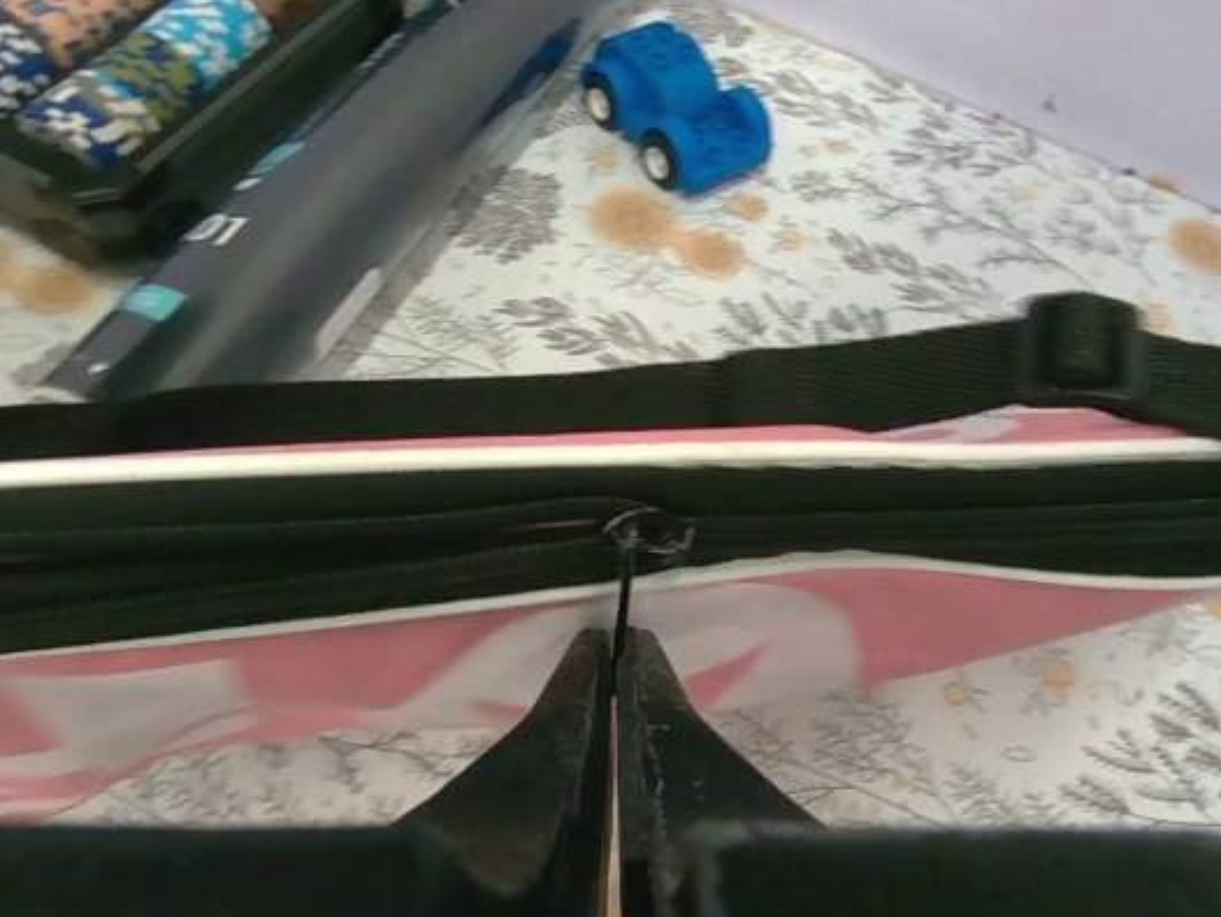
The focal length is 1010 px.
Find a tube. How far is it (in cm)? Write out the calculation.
Pixel: (372, 170)
Endpoints: (303, 133), (414, 245)
Apparent span = sqrt((414 - 303)^2 + (245 - 133)^2) = 158 px
Actual span: about 5.8 cm
Distance = focal length * actual span / apparent span = 1010 * 5.8 / 158 = 37.1 cm
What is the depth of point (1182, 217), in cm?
50.9
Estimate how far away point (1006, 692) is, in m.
0.37
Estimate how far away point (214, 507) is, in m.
0.12
